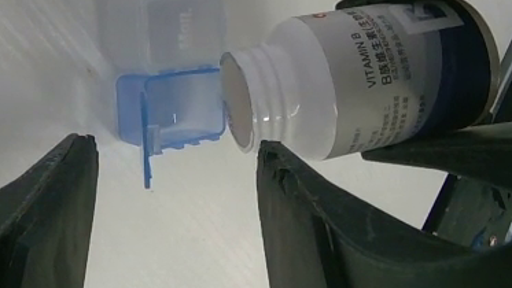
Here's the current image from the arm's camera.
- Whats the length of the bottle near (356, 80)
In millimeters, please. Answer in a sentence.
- At full length, the bottle near (356, 80) measures close to 90 mm.
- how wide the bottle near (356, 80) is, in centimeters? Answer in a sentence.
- The true width of the bottle near (356, 80) is 4.7 cm.
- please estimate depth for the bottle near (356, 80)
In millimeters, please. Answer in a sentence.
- Relative to the camera, the bottle near (356, 80) sits at a depth of 164 mm.
